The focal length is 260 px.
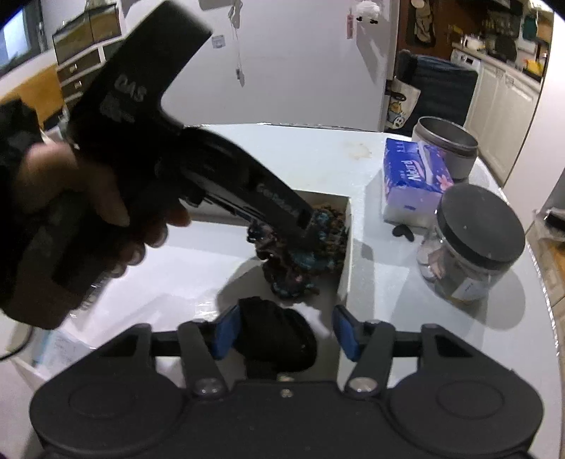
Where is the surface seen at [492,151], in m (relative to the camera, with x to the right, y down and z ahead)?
(1.609, -0.741, 1.504)

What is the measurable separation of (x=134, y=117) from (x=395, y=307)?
24.3 cm

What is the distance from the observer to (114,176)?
0.315ft

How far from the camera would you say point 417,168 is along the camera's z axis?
0.265m

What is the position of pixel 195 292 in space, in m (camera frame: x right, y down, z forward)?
(-0.091, 0.047, 0.243)

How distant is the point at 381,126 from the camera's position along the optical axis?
1.027m

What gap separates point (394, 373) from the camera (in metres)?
0.184

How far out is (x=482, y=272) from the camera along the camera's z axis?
178 millimetres

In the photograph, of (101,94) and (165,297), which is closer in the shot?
(101,94)

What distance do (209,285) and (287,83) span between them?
97.6 cm

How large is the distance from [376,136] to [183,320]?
0.425 metres

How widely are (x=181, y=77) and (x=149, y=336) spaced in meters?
1.257

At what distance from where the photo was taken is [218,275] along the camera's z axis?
0.838 feet

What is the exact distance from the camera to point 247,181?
112 mm

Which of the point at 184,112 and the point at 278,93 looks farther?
the point at 184,112

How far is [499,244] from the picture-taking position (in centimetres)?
17.1

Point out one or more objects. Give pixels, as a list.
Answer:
- black soft cloth (275, 339)

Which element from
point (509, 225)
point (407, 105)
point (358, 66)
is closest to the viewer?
point (509, 225)
